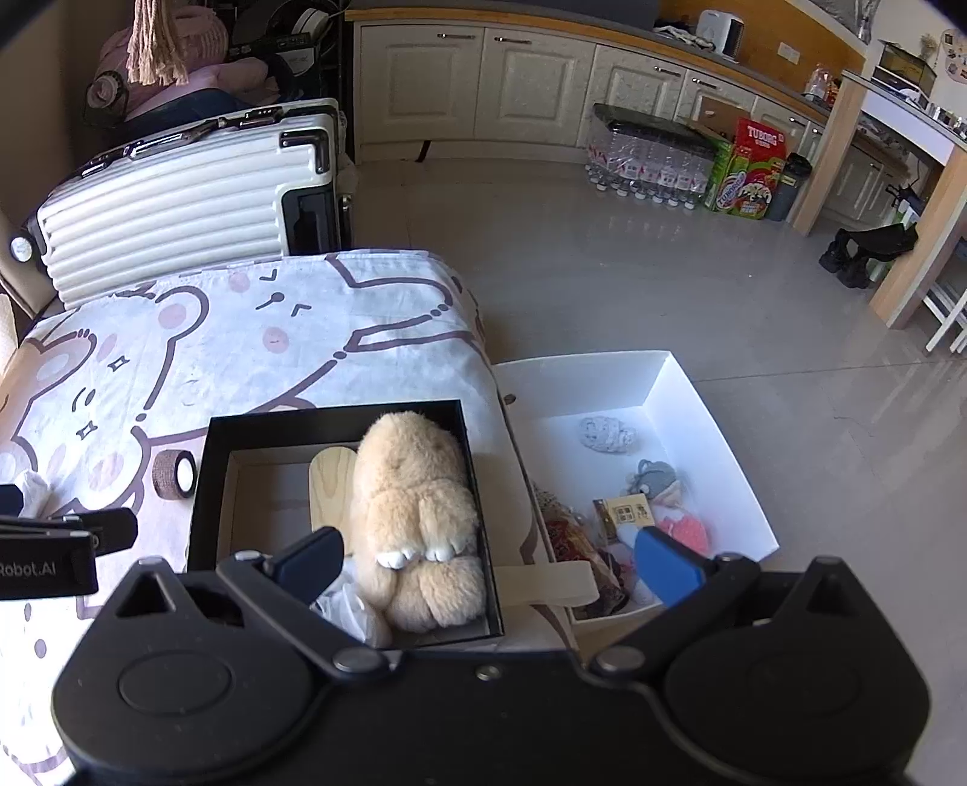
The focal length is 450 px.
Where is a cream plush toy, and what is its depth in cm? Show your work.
Position in the image: (411, 490)
Opposite edges: (393, 413), (429, 631)
Apparent span = sqrt((429 - 393)^2 + (631 - 413)^2) = 221 px
Physical span ≈ 14.3 cm
Depth = focal length * physical span / apparent span = 450 * 14.3 / 221 = 29.1 cm
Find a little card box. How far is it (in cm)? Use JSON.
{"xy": [628, 514], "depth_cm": 51.5}
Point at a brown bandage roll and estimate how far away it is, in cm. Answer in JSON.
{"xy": [172, 475], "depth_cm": 27.6}
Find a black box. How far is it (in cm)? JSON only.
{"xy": [202, 502], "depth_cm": 26.1}
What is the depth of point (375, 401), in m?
0.393
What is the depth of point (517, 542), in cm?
33.9
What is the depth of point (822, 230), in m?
1.202
